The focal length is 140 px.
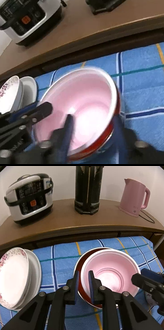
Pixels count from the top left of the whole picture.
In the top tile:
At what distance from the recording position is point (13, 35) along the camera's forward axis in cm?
38.2

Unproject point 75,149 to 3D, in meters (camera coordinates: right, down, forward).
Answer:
(-0.007, 0.066, 0.123)

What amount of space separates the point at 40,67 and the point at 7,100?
14.1cm

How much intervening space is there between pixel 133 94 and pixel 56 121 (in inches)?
4.75

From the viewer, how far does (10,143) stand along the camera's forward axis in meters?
0.096

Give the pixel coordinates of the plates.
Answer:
(14, 94)

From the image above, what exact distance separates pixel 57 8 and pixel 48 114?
351mm

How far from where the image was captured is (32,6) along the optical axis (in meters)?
0.329

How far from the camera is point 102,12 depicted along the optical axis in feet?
1.003

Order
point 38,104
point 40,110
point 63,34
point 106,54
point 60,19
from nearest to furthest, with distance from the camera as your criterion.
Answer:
point 40,110 < point 38,104 < point 106,54 < point 63,34 < point 60,19

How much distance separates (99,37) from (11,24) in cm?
26.9

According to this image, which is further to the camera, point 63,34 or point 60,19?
point 60,19

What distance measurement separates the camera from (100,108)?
18.4 centimetres

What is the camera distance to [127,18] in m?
0.240

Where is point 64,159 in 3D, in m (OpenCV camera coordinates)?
(-0.010, 0.042, 0.066)

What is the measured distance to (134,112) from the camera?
0.593 feet

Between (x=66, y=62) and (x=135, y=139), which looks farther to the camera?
(x=66, y=62)

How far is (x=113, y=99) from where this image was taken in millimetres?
133
